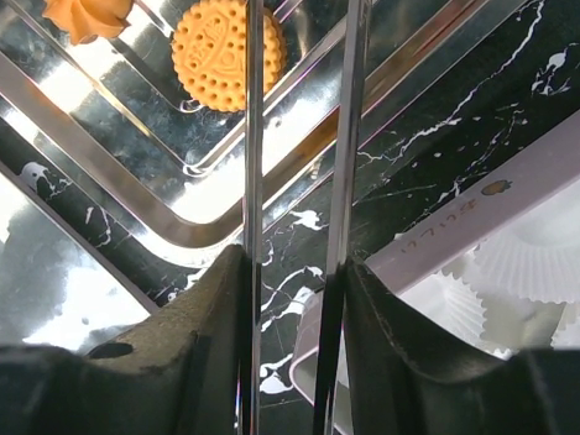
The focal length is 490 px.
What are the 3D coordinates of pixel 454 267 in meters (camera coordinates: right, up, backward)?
(0.073, -0.022, -0.213)

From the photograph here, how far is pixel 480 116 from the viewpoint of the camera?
0.213 metres

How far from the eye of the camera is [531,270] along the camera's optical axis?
21.1 cm

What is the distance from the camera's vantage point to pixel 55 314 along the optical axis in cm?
28.9

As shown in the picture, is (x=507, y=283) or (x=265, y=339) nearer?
(x=507, y=283)

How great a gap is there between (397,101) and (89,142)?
5.96 inches

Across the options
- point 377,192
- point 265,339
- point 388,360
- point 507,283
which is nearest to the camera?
point 388,360

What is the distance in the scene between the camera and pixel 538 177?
0.609ft

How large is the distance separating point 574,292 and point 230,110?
0.558 feet

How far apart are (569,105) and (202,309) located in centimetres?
19.0

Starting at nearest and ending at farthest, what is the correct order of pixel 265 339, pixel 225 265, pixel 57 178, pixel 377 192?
pixel 225 265 → pixel 377 192 → pixel 57 178 → pixel 265 339

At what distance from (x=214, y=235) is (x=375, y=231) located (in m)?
0.081

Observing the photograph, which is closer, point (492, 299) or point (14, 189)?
point (492, 299)

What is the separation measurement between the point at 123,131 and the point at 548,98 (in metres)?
0.198

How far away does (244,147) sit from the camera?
23.1 centimetres

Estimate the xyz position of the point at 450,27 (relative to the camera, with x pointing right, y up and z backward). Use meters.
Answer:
(0.066, 0.078, -0.194)

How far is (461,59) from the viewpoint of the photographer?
20.5cm

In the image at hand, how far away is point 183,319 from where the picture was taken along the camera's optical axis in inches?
3.56

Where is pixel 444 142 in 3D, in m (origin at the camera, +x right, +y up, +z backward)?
(0.071, 0.034, -0.220)

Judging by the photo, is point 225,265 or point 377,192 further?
point 377,192

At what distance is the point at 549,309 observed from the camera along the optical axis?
21.8 cm

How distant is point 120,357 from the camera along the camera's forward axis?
68 millimetres
